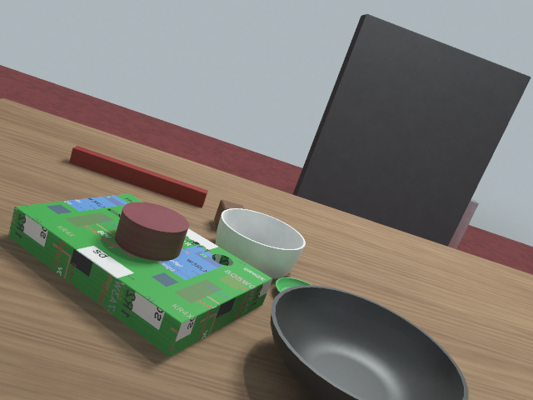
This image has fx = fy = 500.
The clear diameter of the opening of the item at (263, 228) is 8.5 cm.
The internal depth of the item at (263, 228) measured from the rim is 3.1 cm.
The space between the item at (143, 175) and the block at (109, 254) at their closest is 10.0 cm.
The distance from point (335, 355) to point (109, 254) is 18.4 cm.
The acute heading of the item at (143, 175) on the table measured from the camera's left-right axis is 2°.
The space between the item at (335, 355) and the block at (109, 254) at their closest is 2.6 cm.
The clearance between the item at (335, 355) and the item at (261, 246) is 6.8 cm.
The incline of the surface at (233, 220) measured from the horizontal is 85°.
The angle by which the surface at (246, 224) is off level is 83°.
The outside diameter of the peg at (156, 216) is 5.2 cm.
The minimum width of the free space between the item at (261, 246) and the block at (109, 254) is 2.8 cm.
